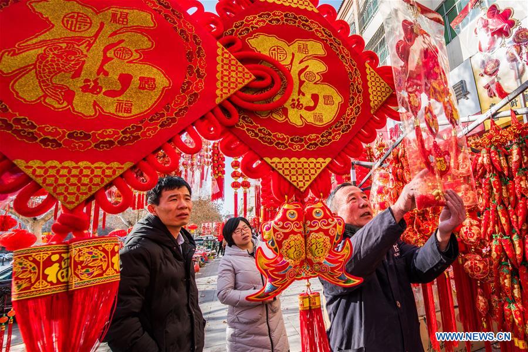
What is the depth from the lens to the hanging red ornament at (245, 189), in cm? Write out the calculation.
Opposite edges: (242, 173), (245, 217)
Physical span across the view ≈ 23.7 cm
Apparent span = √((245 - 242)² + (217 - 173)²) = 44 px
Focal length ≈ 260 px
Distance from the camera = focal length × physical span / apparent span = 260 × 23.7 / 44 = 140.0 cm
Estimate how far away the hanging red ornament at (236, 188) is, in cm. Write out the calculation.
Opposite edges: (235, 157), (235, 216)
Physical span across the view ≈ 29.2 cm
Apparent span = 216 - 157 = 59 px
Distance from the camera = focal length × physical span / apparent span = 260 × 29.2 / 59 = 128.7 cm
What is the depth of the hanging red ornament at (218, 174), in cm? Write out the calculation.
Opposite edges: (218, 142), (218, 199)
Physical span across the view ≈ 30.7 cm
Apparent span = 199 - 142 = 57 px
Distance from the camera = focal length × physical span / apparent span = 260 × 30.7 / 57 = 140.0 cm
